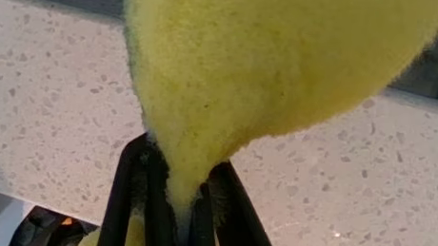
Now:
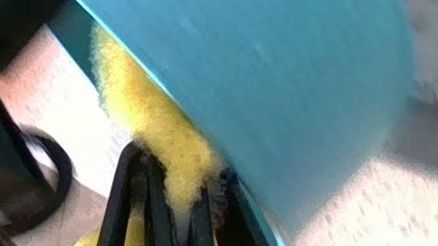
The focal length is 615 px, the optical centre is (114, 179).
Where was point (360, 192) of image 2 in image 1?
[43, 53]
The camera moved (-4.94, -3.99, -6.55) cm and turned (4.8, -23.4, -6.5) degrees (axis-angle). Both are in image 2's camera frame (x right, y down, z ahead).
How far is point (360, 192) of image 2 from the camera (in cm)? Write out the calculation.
In image 1: (43, 53)
Lens distortion: small
Corrected for the turn = (43, 53) rotated by (-4.8, 23.4, 6.5) degrees = (311, 110)
Disparity in y = 110 − 192 = -82 px
Pixels from centre = 110 − 179 = -69 px
Depth = (focal length × move down − pixels from centre × move ahead) ÷ disparity = (615 × (-3.99) − (-69) × (-6.55)) ÷ (-82) = (-2453.85 − 451.95) ÷ (-82) = -2905.8 ÷ (-82) = 35.4 cm
